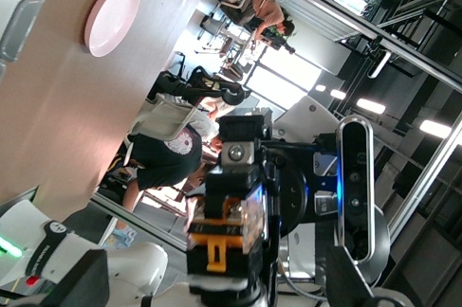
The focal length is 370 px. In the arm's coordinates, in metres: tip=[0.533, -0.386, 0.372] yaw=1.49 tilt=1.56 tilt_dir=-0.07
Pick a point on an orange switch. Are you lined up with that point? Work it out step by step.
Orange switch: at (226, 242)
Spot straight below the gripper: (219, 253)
Offset right in the image ≈ 0.004 m
Offset up in the image ≈ -0.005 m, after correcting for the viewing angle (in raw pixels, the point is above the landing spot)
Image right, in the arm's axes = (cos(yaw), sin(yaw)) = (cos(1.49), sin(1.49)) = (0.081, 0.997)
Image up, in the arm's axes = (-sin(yaw), cos(yaw)) = (-0.997, 0.081)
Move = offset right × image right + offset up × image up = 0.004 × (0.081, 0.997) + (-0.005) × (-0.997, 0.081) = (0.005, 0.004) m
Goal = tip + move = (0.533, -0.386) + (0.005, 0.004) = (0.538, -0.382) m
Distance to move = √(0.005² + 0.004²) = 0.006 m
Lined up (within 0.02 m)? 0.006 < 0.02, so yes
